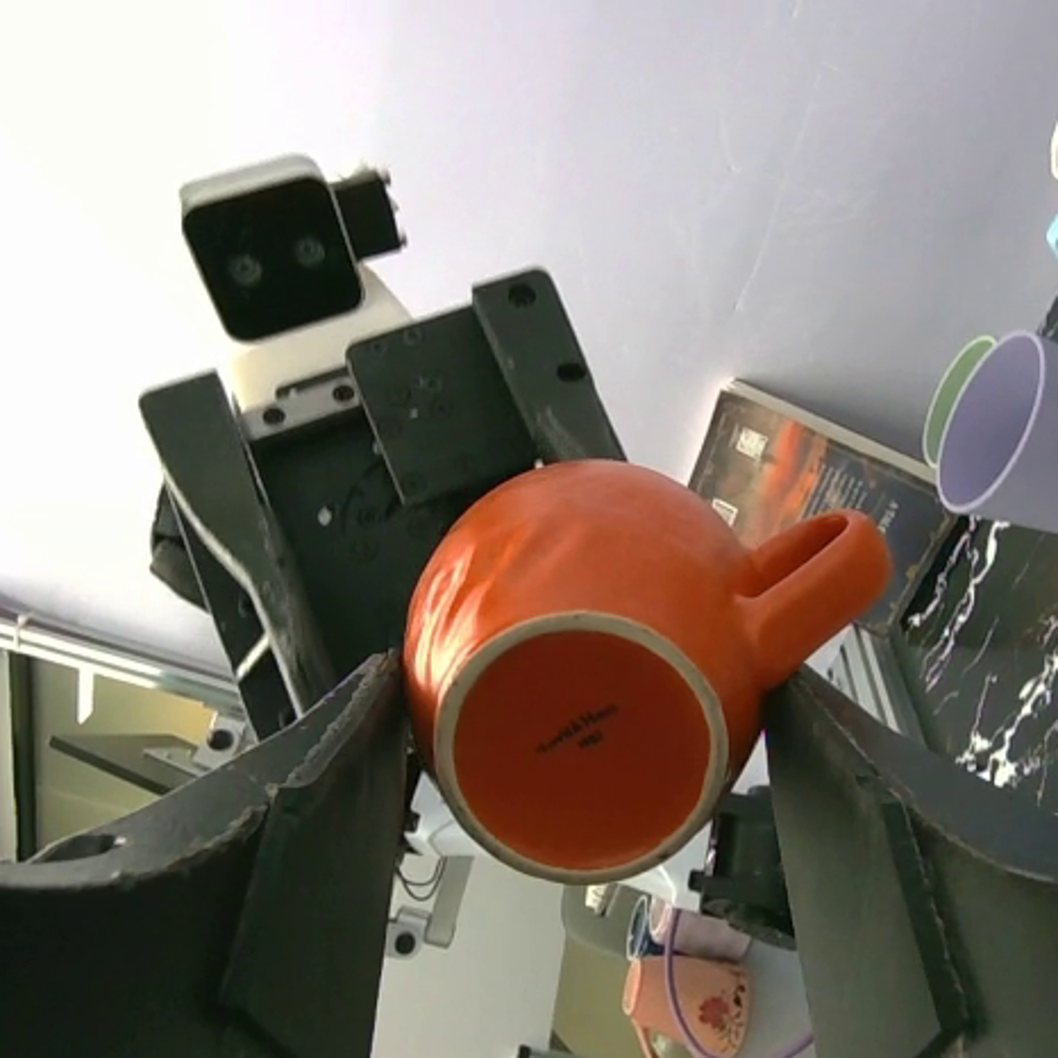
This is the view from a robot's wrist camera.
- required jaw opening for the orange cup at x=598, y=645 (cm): 6
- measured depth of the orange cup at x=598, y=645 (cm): 11
